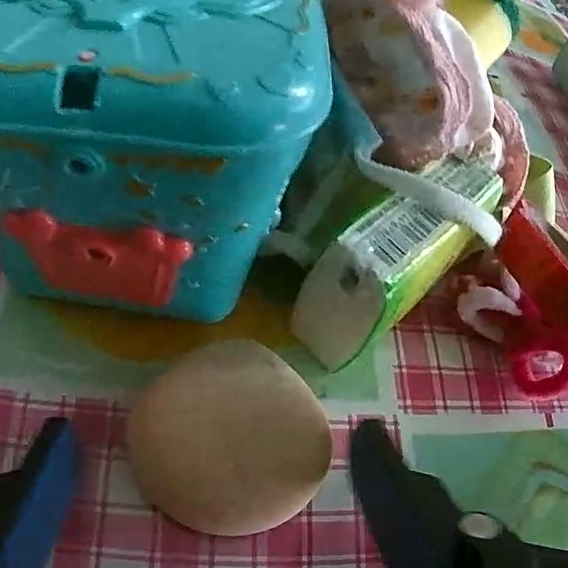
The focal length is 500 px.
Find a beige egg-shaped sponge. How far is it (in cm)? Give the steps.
Pixel: (227, 435)
Endpoints: (150, 503), (306, 386)
Size in the image = sqrt((306 - 150)**2 + (503 - 386)**2) = 195 px
True size ~ 4.8 cm
Depth = focal length * true size / size in the image = 500 * 4.8 / 195 = 12.3 cm
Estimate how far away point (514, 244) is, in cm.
13.2
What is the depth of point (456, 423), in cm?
13.7
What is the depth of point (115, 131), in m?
0.075
